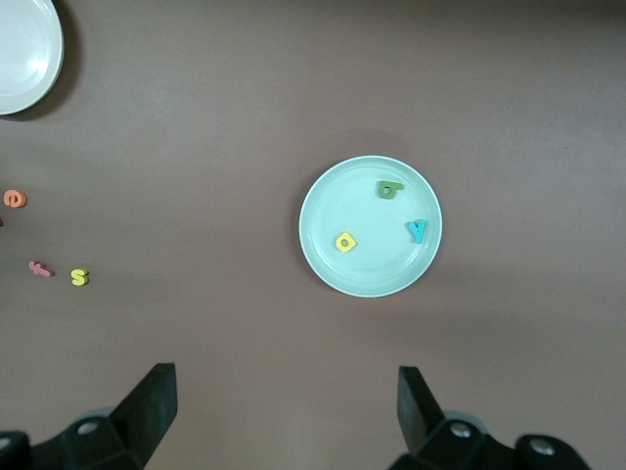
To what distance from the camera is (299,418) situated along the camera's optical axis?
0.602m

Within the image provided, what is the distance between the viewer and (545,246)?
0.551 meters

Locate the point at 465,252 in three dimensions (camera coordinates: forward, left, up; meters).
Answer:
(0.554, -0.219, -0.023)

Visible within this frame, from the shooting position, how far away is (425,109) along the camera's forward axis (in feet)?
1.714

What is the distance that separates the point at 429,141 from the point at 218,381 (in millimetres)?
482

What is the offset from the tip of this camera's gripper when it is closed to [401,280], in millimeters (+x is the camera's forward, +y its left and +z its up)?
(384, -135, -4)

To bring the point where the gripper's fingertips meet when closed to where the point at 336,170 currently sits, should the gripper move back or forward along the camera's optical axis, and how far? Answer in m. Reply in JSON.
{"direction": "forward", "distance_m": 0.358}

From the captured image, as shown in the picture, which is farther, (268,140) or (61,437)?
(268,140)

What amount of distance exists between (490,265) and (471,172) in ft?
0.460

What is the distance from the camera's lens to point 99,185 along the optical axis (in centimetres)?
54.6

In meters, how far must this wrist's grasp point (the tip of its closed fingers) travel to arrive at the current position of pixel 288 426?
0.506

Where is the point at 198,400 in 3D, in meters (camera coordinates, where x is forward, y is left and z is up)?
(0.600, 0.187, -0.262)

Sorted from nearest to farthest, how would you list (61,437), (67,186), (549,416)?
(61,437) → (67,186) → (549,416)

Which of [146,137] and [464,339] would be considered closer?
[146,137]

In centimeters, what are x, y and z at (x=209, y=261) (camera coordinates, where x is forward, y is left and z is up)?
(56.3, 15.7, -3.8)

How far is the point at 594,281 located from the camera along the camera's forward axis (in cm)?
55.8

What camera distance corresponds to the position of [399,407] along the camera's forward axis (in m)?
0.143

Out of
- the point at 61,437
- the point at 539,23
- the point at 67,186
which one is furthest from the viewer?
the point at 67,186

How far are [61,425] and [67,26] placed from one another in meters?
0.607

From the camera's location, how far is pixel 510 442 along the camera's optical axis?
60.1cm

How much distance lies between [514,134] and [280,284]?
39.6 cm

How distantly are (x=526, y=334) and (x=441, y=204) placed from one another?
0.243 meters

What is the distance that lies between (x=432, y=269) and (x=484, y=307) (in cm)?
10.0

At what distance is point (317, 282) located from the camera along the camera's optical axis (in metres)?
0.565

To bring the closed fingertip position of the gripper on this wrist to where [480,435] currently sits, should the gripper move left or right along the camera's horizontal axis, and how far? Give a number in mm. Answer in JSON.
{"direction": "right", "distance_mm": 56}

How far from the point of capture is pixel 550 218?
544 millimetres

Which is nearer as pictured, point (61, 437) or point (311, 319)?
point (61, 437)
